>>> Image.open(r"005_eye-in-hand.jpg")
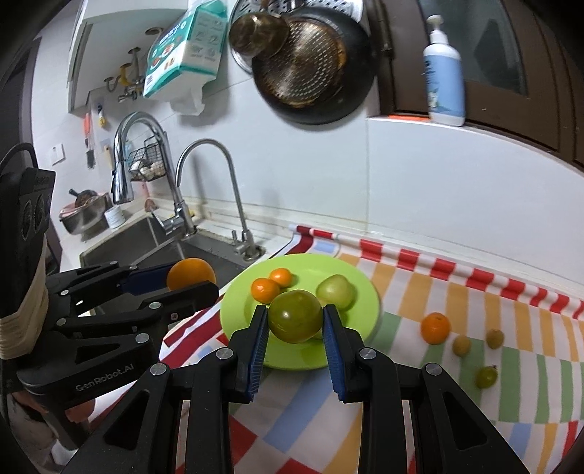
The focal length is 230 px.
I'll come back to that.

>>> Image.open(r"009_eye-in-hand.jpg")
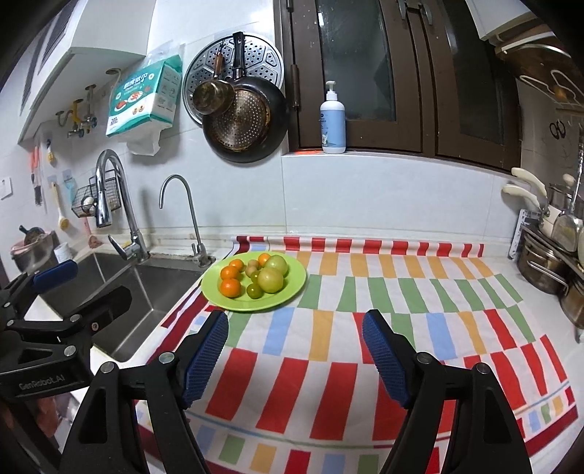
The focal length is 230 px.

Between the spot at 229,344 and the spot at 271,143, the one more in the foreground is the spot at 229,344.
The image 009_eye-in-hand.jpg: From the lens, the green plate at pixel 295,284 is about 43 cm away.
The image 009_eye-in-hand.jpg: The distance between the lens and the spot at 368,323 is 11 cm.
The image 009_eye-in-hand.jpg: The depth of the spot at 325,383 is 25 cm.
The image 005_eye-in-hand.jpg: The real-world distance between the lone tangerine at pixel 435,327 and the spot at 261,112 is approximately 47 cm.
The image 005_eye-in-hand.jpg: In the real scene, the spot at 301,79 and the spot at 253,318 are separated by 34 cm, point to point.
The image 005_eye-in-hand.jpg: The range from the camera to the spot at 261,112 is 38 cm.
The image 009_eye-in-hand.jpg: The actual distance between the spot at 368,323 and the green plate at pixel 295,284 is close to 33 cm.
